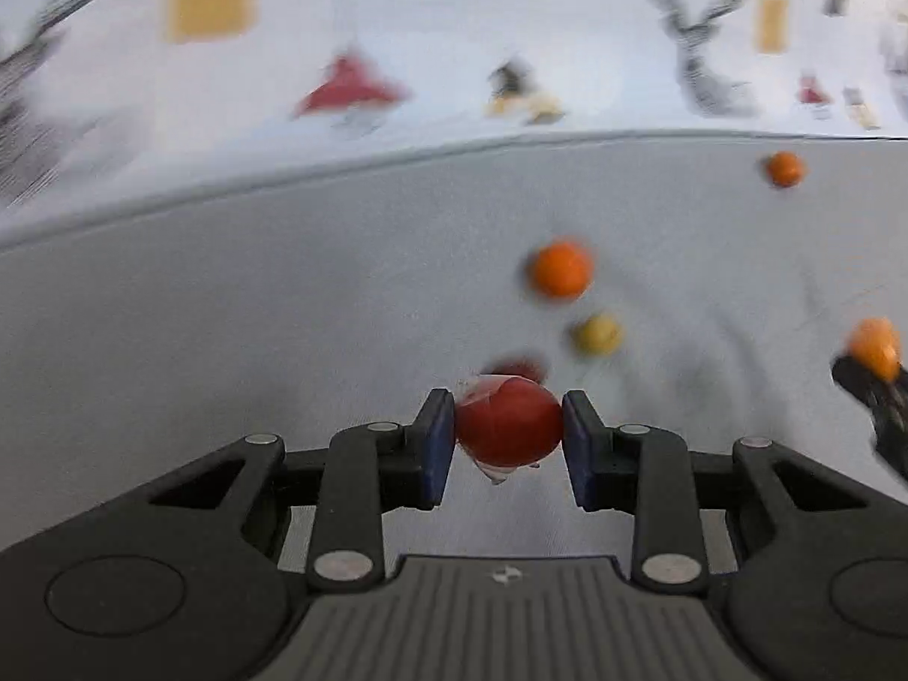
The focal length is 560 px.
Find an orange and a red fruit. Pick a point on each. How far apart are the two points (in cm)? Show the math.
Orange: at (563, 269), depth ≈ 33.2 cm
Red fruit: at (509, 422), depth ≈ 13.0 cm
Difference in the image plane ≈ 4.7 cm
Depth difference = 33.2 − 13.0 = 20.2 cm
Total distance = √(difference in the image plane² + depth difference²) = √(4.7² + 20.2²) = 20.7 cm
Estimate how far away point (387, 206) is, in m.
0.339
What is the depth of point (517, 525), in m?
0.257
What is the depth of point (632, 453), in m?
0.103
